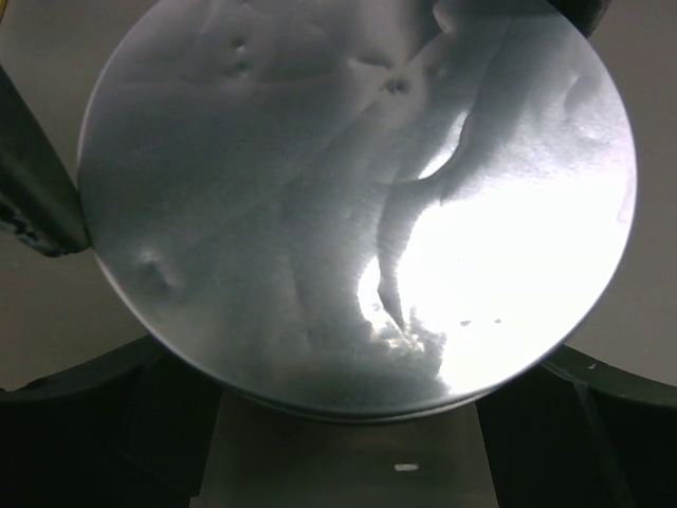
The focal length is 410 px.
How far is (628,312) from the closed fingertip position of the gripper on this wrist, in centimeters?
10.8

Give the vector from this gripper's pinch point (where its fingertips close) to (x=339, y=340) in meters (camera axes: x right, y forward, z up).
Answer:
(-0.002, -0.095, 0.008)

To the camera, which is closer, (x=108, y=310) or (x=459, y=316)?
(x=459, y=316)

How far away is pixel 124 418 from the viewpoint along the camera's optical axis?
66 mm

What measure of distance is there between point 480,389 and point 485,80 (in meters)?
0.05

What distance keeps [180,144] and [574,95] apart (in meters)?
0.06

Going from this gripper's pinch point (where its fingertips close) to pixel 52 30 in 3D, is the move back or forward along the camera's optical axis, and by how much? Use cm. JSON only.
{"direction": "forward", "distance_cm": 4.6}

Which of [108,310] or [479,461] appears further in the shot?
[108,310]

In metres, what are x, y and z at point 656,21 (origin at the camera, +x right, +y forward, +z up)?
(0.153, 0.201, 0.114)

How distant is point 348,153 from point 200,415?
7.3cm

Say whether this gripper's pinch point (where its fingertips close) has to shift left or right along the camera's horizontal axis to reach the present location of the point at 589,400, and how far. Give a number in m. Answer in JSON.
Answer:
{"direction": "right", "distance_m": 0.036}

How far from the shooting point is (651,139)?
180mm

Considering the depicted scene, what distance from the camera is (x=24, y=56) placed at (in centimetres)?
19.0

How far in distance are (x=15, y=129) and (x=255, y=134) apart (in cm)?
3.0

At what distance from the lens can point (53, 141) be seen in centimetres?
17.6

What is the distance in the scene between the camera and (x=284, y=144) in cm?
6.1

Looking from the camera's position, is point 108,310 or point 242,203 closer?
point 242,203

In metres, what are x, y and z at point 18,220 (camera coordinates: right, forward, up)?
(-0.040, 0.050, 0.004)

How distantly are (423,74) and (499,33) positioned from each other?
15 millimetres

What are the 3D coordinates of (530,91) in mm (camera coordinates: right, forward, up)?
(29, 63, 25)

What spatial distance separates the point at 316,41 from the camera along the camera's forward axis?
65mm

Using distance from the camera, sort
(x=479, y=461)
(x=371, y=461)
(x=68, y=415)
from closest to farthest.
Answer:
(x=68, y=415) → (x=479, y=461) → (x=371, y=461)

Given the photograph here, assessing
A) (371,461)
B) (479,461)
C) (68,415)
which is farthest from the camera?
(371,461)

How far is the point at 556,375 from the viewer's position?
7.8cm

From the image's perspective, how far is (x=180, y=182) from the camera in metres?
0.06

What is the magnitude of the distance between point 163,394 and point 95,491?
0.02 metres

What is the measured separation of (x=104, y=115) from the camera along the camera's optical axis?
2.44 inches
